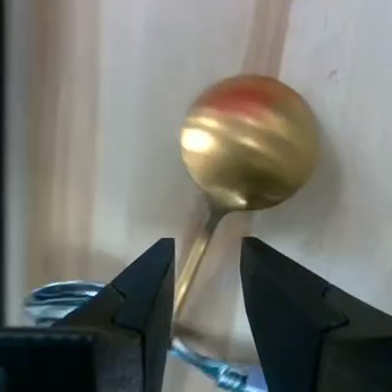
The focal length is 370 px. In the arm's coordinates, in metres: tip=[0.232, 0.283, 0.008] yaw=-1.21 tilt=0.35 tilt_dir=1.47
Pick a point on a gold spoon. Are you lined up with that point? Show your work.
Gold spoon: pixel (251, 143)
Where the gripper would land: (222, 240)
Offset right in the image ≈ 0.009 m
Offset up in the image ≈ 0.033 m
Image right, in the arm's axes = (cos(yaw), sin(yaw)) = (cos(-1.21), sin(-1.21)) = (0.353, -0.936)
Image up, in the arm's axes = (-sin(yaw), cos(yaw)) = (0.936, 0.353)
Move = offset right × image right + offset up × image up = 0.009 × (0.353, -0.936) + 0.033 × (0.936, 0.353) = (0.034, 0.003) m
Goal = tip + move = (0.232, 0.283) + (0.034, 0.003) = (0.266, 0.286) m
Length of the move = √(0.034² + 0.003²) = 0.034 m
Lined up (within 0.02 m)? 0.034 ≥ 0.02, so no
